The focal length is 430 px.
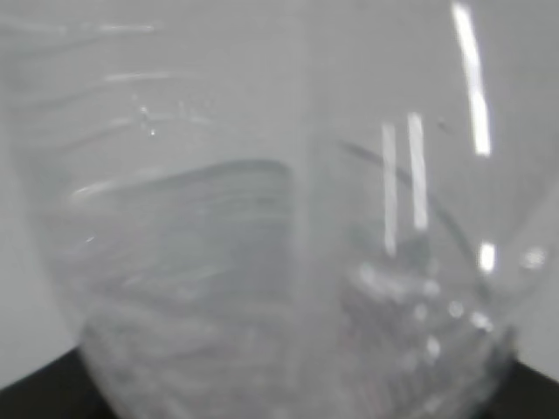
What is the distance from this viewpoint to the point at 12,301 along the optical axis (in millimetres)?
345

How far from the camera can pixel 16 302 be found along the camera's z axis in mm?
345

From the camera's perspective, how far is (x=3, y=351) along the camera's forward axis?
33.4 centimetres
